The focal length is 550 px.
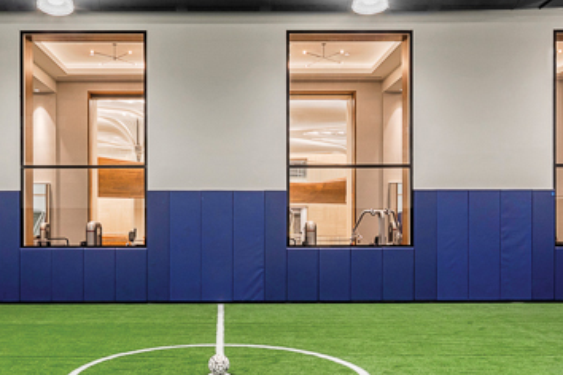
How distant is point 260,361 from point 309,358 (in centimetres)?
50

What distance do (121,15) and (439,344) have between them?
24.0ft

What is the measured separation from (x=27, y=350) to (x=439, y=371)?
13.1 feet

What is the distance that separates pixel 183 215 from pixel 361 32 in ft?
14.7

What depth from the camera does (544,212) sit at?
1011 cm

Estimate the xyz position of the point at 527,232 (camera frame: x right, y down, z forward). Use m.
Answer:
(4.19, 0.82, 10.07)

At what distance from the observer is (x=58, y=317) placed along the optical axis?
24.8ft

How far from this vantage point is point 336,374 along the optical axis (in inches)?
184

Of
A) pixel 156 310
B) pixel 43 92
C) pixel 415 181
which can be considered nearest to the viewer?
pixel 156 310

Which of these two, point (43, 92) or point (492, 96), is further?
point (43, 92)

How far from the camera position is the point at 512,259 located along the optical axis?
10.0 meters

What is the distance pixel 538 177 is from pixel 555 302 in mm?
2170

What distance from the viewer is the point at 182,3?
8869 millimetres

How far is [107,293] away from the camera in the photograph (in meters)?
9.18

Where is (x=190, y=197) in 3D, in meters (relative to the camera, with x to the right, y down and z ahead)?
(-1.63, 0.20, 9.49)

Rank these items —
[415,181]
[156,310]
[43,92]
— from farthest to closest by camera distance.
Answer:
[43,92]
[415,181]
[156,310]

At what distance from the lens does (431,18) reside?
10.1 metres

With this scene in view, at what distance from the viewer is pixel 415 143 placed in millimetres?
9981

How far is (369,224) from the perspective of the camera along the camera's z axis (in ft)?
49.2

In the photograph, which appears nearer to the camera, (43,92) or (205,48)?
(205,48)

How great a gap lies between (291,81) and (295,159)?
9.58 ft

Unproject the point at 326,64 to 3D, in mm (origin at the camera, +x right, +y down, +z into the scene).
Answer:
(1113, -3234, 15101)

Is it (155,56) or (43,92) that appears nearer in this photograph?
(155,56)
